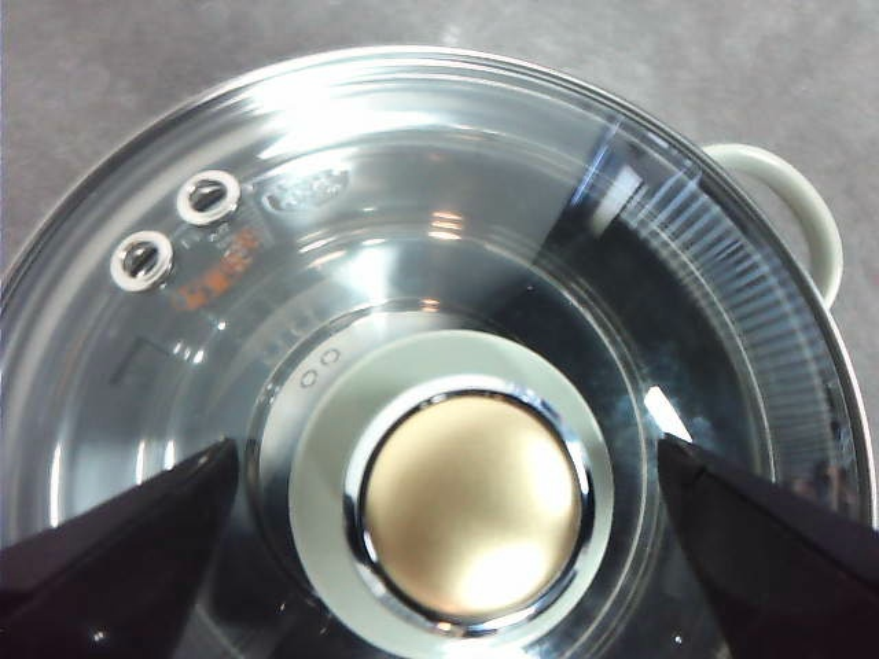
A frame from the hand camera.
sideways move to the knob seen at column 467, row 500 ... Right 3 mm.
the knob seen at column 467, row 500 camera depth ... 112 mm.
